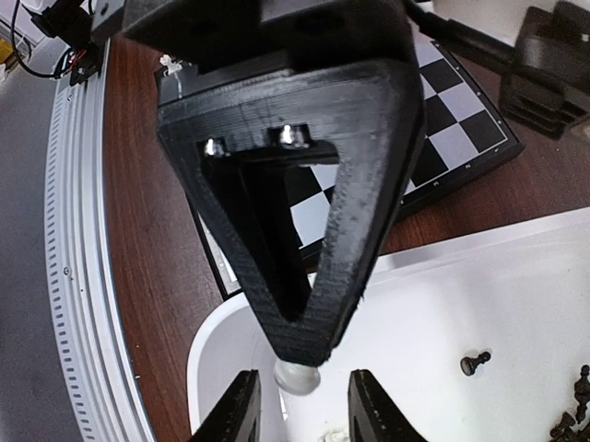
Question: From where this photo was taken, how far away is the surface at (561,277), in mm?
Answer: 194

Question: From where this photo was taken, how far away is the surface at (550,366), in mm?
Answer: 180

Question: From where this photo was taken, how far away is the surface at (264,203), in mm?
Answer: 95

Question: From where this photo was taken, how far away is the surface at (281,407), in mm?
Answer: 223

Question: From where this photo was taken, how far away is the surface at (365,162), in mm?
Answer: 58

Question: From where this photo was taken, how far away is the surface at (413,244), in mm?
Answer: 233

Question: The surface at (57,174) closer than 200mm to the lens?
Answer: no

Question: How far is it from the surface at (281,407) over to the surface at (365,162), in mm?
Answer: 234

